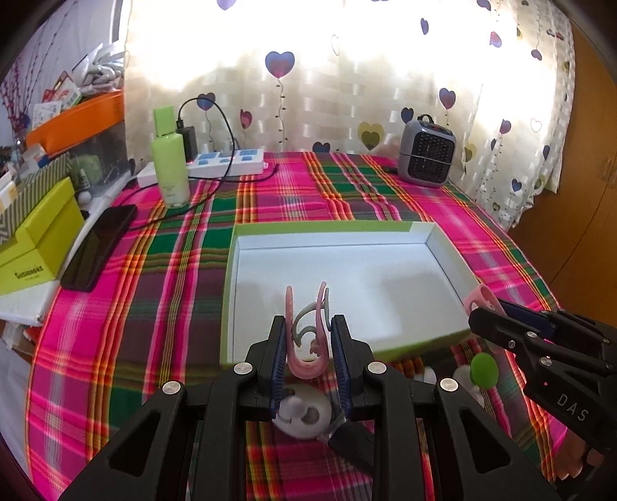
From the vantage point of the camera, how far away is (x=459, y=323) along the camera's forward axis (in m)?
0.203

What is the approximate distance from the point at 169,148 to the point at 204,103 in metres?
0.273

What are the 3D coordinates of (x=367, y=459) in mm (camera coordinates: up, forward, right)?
(-123, 106, 37)

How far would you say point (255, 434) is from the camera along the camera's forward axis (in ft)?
0.428

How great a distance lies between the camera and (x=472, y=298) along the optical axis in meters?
0.133

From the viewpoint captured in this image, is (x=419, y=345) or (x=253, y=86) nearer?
(x=419, y=345)

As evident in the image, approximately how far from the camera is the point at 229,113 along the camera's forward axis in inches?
17.38

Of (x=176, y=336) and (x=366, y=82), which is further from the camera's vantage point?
(x=366, y=82)

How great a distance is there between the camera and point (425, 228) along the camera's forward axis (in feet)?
0.880

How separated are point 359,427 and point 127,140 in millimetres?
620

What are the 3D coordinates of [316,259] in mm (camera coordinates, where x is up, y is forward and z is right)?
(3, 252, 9)

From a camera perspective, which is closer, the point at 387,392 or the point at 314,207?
the point at 387,392

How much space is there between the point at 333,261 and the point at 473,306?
15.1 centimetres

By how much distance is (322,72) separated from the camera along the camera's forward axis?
391mm

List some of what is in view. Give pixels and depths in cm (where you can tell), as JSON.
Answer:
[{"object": "charger", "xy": [186, 142]}, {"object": "green bottle", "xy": [169, 162], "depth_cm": 26.3}, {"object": "grey heater", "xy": [426, 152], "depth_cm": 37.8}, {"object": "dark phone", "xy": [100, 246]}]

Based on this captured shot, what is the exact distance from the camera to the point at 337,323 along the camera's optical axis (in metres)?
0.108

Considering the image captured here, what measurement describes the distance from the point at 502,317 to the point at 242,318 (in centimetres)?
19.6

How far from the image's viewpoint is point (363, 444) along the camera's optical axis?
11.3 centimetres
